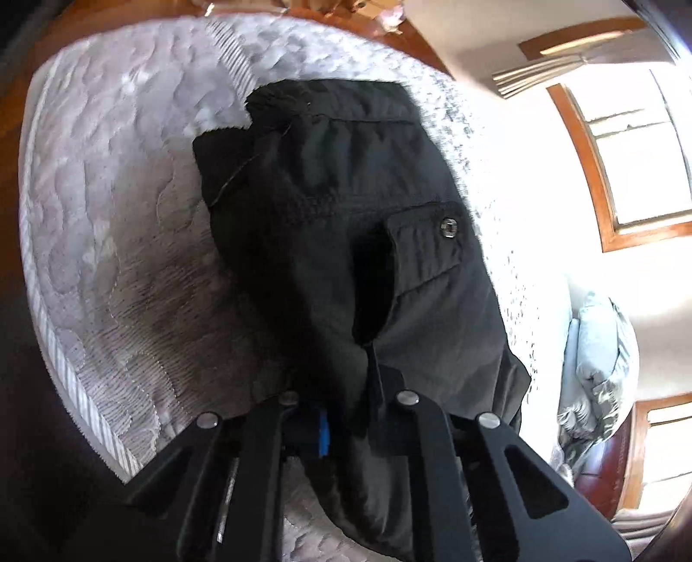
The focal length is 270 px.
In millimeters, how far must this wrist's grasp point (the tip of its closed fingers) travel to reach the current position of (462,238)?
93

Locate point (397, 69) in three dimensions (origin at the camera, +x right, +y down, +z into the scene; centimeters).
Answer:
(6.4, -27.3, 25.2)

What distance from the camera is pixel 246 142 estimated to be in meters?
0.108

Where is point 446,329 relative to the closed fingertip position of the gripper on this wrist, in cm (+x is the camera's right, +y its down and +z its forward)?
(5.5, -0.9, 0.9)

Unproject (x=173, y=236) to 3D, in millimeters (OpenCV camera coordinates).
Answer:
(-81, -22, 103)

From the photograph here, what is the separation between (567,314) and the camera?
1063 mm

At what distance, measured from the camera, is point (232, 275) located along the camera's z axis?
4.62 inches

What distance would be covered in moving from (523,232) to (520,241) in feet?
0.260

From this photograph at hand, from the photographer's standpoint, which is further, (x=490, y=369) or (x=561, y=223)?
(x=561, y=223)

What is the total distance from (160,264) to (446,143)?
0.323 meters

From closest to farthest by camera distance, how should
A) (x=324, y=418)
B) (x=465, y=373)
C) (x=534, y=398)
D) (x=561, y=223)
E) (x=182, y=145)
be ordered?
(x=324, y=418), (x=182, y=145), (x=465, y=373), (x=534, y=398), (x=561, y=223)

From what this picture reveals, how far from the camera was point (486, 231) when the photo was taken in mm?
317

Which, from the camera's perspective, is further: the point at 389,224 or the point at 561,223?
the point at 561,223

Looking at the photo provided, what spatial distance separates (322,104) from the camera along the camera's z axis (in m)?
0.115

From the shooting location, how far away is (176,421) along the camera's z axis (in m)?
0.090

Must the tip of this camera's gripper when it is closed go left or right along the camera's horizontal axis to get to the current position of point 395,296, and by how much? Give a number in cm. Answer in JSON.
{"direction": "right", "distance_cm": 2.2}

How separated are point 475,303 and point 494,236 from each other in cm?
24.2

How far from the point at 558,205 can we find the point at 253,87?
2060mm

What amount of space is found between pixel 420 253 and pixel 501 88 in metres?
1.955

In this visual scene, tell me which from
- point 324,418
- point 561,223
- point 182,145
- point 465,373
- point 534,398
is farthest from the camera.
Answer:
point 561,223

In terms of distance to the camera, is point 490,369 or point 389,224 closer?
point 389,224

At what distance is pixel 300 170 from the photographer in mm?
102

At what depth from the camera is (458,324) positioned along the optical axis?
145mm

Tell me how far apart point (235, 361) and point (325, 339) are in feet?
0.174

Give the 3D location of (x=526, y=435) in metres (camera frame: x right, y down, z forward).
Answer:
(0.414, 0.350, 0.435)

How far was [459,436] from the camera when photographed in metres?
0.066

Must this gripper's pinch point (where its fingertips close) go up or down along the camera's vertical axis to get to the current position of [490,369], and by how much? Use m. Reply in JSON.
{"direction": "down", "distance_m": 0.031}
